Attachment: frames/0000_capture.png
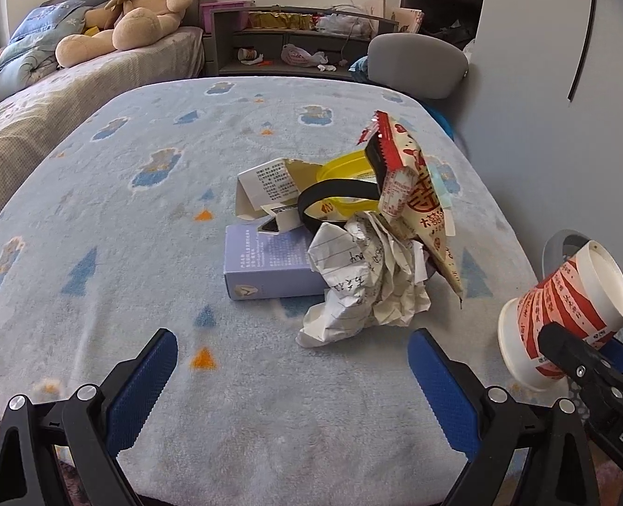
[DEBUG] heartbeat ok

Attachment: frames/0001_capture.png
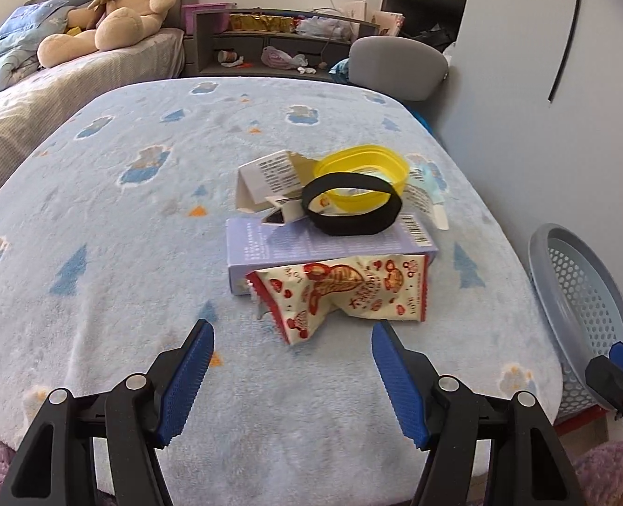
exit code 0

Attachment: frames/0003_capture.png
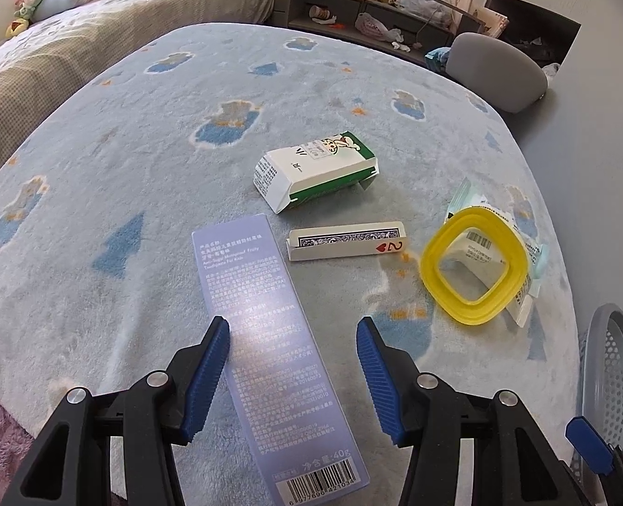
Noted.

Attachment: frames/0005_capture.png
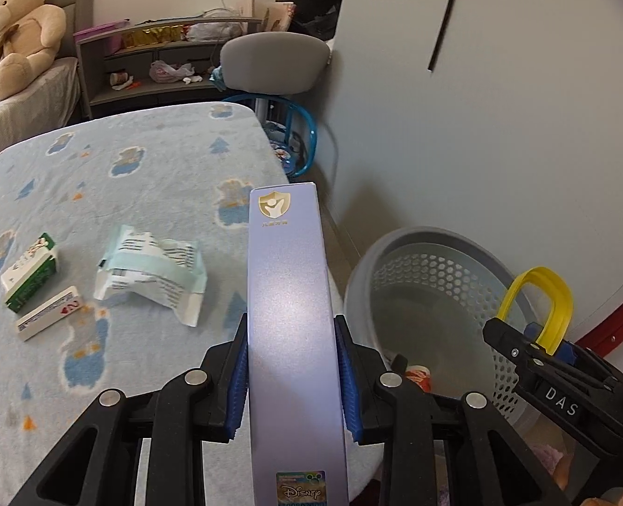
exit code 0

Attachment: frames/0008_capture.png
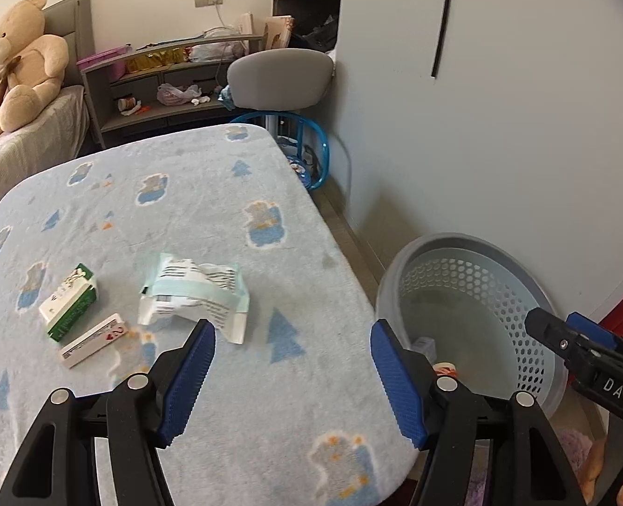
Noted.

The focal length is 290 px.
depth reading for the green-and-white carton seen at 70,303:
8.3 inches
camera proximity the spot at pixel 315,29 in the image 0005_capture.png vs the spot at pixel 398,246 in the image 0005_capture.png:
The spot at pixel 398,246 in the image 0005_capture.png
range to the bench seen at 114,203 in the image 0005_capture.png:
11.6 inches
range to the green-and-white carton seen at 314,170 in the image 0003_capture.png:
7.5 inches
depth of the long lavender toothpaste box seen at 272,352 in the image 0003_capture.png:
4.7 inches
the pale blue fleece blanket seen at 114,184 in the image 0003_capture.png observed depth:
7.4 inches
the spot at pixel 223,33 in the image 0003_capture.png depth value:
15.6 inches
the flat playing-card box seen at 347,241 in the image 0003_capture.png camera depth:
7.2 inches
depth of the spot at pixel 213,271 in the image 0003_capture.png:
5.3 inches
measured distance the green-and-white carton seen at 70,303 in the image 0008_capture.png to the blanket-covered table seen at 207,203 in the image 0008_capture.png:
9.0 inches
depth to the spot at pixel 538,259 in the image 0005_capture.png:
12.9 inches
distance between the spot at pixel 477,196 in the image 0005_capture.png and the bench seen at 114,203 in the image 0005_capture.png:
21.7 inches
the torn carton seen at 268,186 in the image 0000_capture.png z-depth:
7.0 inches
